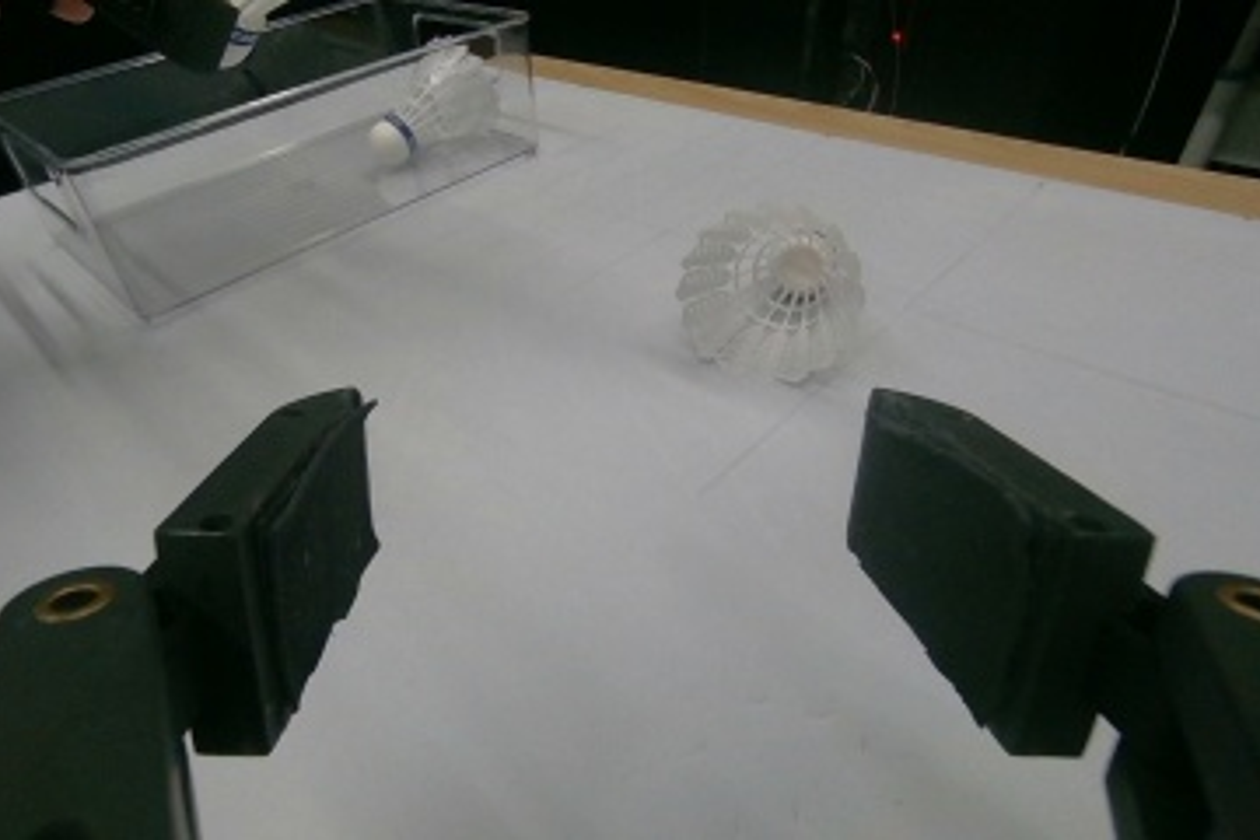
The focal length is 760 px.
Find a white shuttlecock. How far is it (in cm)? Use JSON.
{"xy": [771, 271], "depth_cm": 25.6}
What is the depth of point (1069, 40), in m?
1.414
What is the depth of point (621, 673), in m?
0.191
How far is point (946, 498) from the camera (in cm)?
8.1
